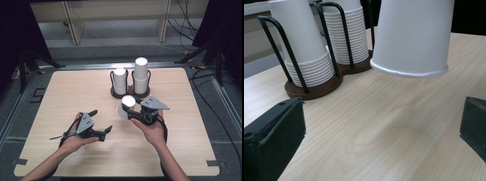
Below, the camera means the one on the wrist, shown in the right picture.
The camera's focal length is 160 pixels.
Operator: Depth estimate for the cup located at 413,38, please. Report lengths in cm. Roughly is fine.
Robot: Approximately 13 centimetres.
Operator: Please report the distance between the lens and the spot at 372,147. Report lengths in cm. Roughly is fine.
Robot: Looks like 18 centimetres.
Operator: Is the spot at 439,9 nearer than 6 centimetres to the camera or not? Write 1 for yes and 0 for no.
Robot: 0
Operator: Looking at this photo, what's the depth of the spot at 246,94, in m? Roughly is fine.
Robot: Maybe 0.32 metres.
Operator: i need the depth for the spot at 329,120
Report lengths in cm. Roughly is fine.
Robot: About 23 centimetres from the camera.
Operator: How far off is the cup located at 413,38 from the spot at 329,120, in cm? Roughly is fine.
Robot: 15 centimetres or so.
